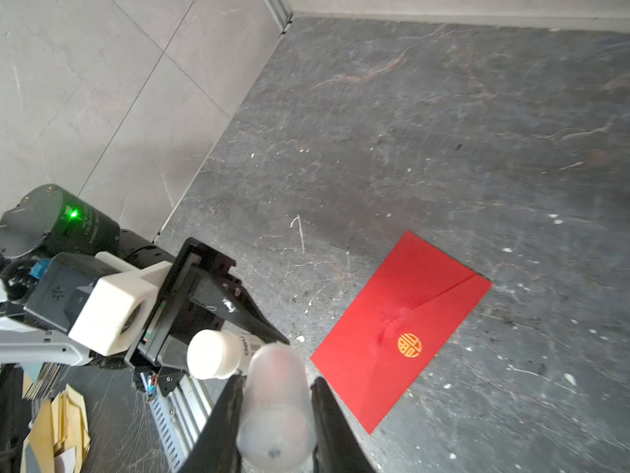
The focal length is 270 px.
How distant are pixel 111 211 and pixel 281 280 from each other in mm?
523

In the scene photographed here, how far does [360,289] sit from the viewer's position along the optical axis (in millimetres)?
390

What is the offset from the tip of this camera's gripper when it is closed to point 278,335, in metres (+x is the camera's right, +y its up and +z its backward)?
(-0.014, -0.017, -0.098)

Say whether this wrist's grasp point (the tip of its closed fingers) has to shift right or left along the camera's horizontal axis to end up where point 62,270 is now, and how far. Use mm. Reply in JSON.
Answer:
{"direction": "left", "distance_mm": 107}

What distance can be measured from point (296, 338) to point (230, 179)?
0.369 metres

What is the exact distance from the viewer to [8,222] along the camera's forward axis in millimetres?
173

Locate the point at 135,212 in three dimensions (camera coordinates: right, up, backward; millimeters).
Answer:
(-500, 62, -670)

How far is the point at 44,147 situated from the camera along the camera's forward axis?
48.2 centimetres

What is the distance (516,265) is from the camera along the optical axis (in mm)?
326

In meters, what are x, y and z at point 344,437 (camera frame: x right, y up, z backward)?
(0.007, -0.046, -0.067)

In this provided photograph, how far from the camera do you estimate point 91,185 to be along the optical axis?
0.571 m

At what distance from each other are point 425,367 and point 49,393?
1.004m

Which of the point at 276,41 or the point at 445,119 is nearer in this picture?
the point at 445,119

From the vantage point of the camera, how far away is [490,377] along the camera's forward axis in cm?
30.6

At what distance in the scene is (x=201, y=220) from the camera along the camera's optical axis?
59.5 cm

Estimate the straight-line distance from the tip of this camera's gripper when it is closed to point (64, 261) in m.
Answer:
0.115

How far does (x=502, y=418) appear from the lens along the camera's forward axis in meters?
0.292

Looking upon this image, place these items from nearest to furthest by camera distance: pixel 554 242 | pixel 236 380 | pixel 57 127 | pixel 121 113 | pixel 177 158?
1. pixel 236 380
2. pixel 554 242
3. pixel 57 127
4. pixel 121 113
5. pixel 177 158

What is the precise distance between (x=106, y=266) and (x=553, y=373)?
39.0 centimetres

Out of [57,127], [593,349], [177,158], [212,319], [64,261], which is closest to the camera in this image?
[64,261]

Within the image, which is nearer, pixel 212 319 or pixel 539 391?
pixel 212 319

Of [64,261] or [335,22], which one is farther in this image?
[335,22]

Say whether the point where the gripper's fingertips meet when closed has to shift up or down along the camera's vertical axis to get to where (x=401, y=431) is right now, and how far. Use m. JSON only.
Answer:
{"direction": "down", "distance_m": 0.160}

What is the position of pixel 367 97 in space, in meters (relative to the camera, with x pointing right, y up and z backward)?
(0.089, 0.230, -0.484)

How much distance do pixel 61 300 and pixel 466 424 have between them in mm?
370

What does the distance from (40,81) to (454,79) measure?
0.731 metres

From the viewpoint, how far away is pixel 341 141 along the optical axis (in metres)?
0.482
